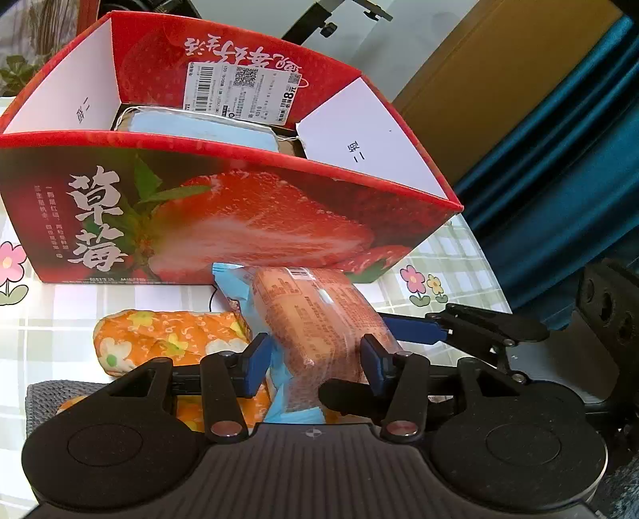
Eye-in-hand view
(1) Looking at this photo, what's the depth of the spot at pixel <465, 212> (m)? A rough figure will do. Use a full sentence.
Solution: The spot at pixel <465, 212> sits 0.85 m from the camera.
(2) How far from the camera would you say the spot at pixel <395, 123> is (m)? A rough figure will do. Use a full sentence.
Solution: The camera sees the spot at pixel <395, 123> at a depth of 0.27 m.
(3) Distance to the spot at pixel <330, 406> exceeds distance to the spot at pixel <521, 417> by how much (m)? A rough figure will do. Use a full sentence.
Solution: The front-to-back separation from the spot at pixel <521, 417> back to the spot at pixel <330, 406> is 0.09 m.
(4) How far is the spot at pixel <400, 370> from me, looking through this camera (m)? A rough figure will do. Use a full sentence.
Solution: Seen from the camera, the spot at pixel <400, 370> lies at a depth of 0.10 m.
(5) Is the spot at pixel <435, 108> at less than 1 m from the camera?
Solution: yep
